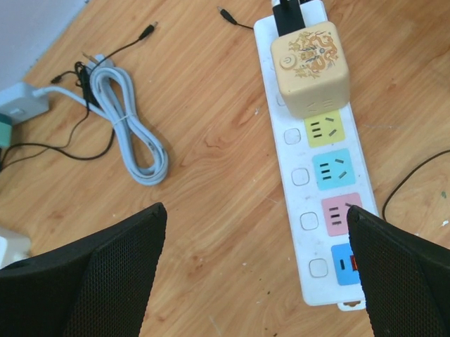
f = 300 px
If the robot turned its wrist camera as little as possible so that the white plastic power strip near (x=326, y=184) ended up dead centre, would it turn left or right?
Right
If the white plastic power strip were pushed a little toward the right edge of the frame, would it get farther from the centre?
Yes
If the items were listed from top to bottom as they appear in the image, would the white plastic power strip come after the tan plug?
Yes
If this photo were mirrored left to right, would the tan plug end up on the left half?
Yes
